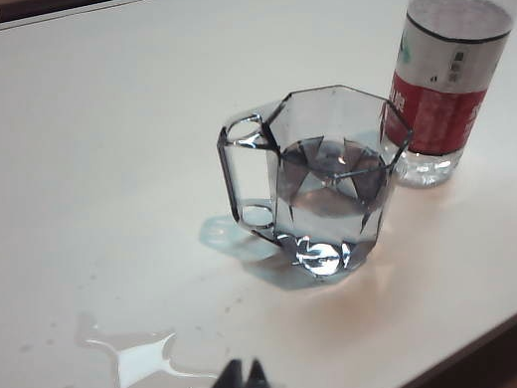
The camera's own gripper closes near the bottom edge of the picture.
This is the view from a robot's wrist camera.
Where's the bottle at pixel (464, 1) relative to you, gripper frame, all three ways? right 109 mm, up 51 mm and forward 221 mm
